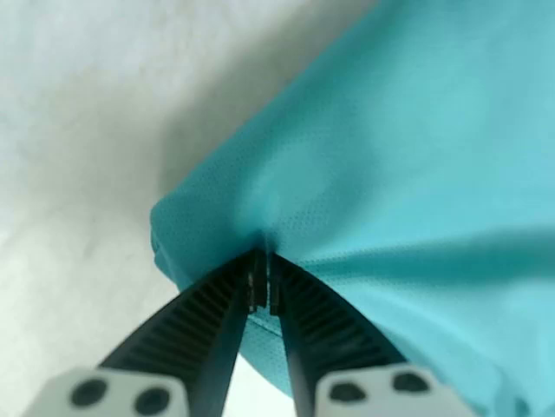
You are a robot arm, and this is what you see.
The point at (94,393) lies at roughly 7.2 centimeters from the camera.
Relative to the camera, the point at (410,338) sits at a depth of 17.2 centimeters.
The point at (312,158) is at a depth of 13.6 centimeters.
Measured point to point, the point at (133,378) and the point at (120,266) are 8.8 centimeters apart.
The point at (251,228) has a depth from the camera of 13.7 centimeters.
